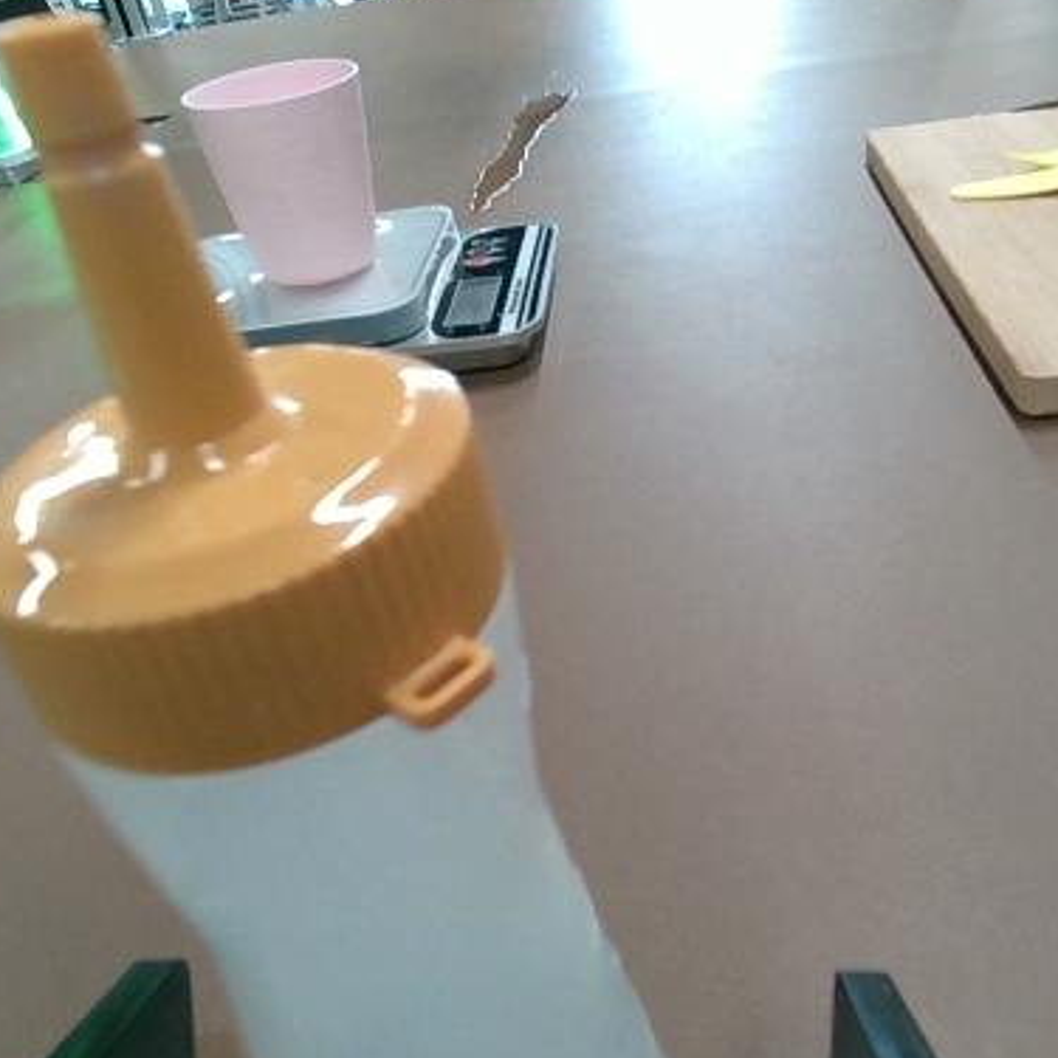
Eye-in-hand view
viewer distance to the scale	52.0 cm
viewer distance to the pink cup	45.1 cm
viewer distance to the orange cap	9.1 cm
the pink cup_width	6.5 cm
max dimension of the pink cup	10.0 cm
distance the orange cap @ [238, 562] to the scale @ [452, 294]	45.2 cm
